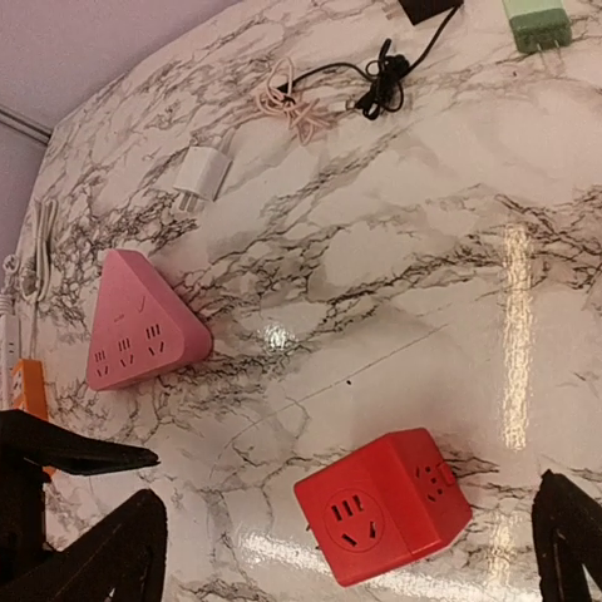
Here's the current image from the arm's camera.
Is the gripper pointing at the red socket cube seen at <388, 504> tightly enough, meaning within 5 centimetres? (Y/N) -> N
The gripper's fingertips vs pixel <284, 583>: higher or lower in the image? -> The gripper's fingertips are higher in the image.
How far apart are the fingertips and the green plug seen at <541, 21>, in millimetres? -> roughly 299 millimetres
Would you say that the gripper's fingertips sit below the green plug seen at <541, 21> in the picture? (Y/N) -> Y.
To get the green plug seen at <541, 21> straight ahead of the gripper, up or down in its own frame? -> Shift up.
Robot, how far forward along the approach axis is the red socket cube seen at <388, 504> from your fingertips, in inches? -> Looks like 2.2 inches.
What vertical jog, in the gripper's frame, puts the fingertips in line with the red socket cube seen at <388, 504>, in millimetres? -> It's 71 millimetres down in the gripper's frame.
